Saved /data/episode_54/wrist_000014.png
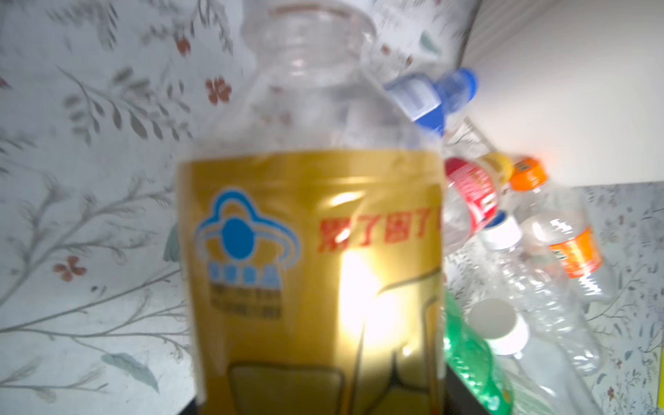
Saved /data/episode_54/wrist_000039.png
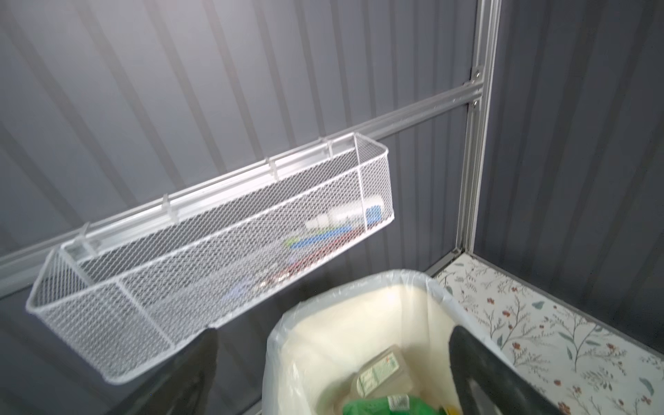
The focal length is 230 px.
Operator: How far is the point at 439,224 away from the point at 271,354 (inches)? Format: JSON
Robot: {"value_in": 22.6}
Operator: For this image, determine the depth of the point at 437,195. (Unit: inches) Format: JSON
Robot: {"value_in": 25.0}
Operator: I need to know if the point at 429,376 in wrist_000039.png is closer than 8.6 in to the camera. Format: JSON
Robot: {"value": false}
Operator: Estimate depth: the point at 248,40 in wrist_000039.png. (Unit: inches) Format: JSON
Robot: {"value_in": 11.8}
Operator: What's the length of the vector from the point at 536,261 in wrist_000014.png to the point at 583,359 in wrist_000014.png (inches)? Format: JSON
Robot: {"value_in": 4.0}
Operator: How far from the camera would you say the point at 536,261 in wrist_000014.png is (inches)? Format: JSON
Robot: {"value_in": 7.8}
